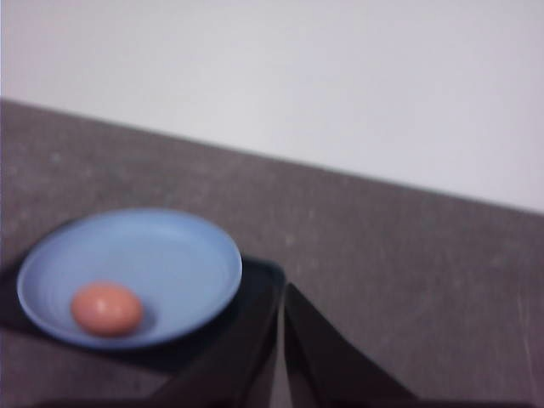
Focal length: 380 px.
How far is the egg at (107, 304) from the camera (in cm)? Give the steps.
Physical size ≈ 4.5 cm
Edge pixels: (107, 281), (107, 336)
Size in pixels = 336 - 281 = 55 px
Distance = focal length * physical size / size in pixels = 380 * 4.5 / 55 = 31.1 cm
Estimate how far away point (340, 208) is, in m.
0.610
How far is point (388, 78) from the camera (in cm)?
66.9
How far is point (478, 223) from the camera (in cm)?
63.1
